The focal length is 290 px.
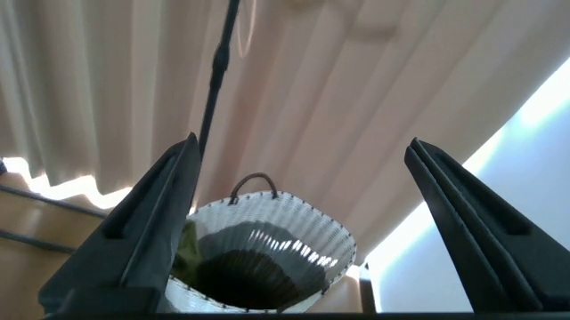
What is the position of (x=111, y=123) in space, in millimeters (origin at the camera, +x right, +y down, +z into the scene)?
(-575, -130, 957)

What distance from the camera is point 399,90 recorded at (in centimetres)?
81.8

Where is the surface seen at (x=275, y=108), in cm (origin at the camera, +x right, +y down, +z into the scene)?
(-2.5, -16.3, 87.6)

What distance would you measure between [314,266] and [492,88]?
755 millimetres

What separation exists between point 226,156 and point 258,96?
0.27 metres

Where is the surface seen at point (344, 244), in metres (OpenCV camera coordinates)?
(0.186, 0.258, 0.897)

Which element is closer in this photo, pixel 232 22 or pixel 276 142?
pixel 232 22

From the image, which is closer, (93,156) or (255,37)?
(255,37)

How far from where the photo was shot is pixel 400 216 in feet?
3.88

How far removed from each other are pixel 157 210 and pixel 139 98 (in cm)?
86.9

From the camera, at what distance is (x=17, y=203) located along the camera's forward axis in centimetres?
103.7

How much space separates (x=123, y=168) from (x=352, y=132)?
0.85m

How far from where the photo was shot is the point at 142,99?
88.7 centimetres

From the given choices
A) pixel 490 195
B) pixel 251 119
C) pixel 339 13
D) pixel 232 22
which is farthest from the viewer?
pixel 251 119

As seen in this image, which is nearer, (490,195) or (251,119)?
(490,195)

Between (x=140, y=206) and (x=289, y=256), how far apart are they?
924 mm

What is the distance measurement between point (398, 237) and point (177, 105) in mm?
998

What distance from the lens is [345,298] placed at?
1.26m

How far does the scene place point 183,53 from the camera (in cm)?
79.4

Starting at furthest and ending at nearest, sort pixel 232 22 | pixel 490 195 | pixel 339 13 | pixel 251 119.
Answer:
pixel 251 119, pixel 339 13, pixel 232 22, pixel 490 195

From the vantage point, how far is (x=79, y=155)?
1.05 metres

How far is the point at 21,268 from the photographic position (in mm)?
904

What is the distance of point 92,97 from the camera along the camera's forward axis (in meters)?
0.88
